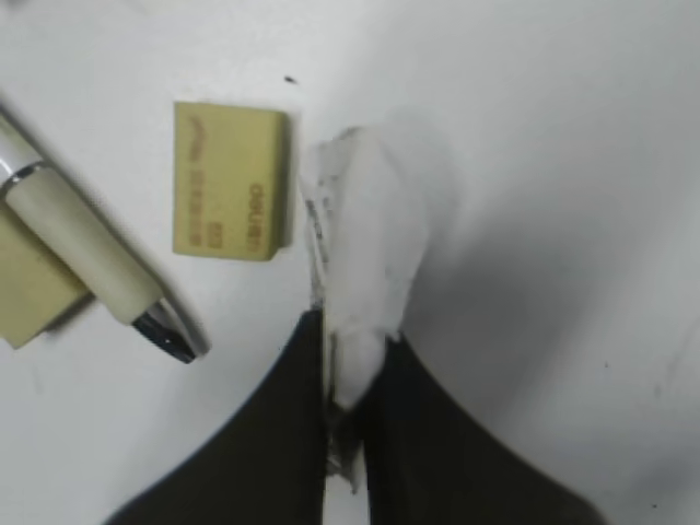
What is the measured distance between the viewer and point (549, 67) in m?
0.110

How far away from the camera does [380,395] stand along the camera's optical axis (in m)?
0.088

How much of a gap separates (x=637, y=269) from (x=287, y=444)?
0.090m

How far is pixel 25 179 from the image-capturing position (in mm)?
111

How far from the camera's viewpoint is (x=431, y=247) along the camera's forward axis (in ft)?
0.397

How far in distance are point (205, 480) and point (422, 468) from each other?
0.026 metres

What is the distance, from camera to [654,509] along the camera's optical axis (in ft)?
0.448

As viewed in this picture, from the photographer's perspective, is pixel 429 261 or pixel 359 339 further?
pixel 429 261

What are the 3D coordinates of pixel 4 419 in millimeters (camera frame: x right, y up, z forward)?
(-88, -45, 137)

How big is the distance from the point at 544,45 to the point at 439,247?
0.153ft

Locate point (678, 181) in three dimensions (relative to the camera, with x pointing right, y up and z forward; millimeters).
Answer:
(69, 13, 115)

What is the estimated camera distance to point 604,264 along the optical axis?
0.121 metres

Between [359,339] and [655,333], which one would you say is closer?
[359,339]

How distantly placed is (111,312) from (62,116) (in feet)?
0.143

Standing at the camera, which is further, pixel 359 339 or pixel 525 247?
pixel 525 247

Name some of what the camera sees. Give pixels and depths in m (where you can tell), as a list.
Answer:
- eraser (232, 181): 0.107 m
- crumpled white waste paper (366, 230)

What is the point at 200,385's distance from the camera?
0.433 feet

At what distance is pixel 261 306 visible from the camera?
0.414 ft
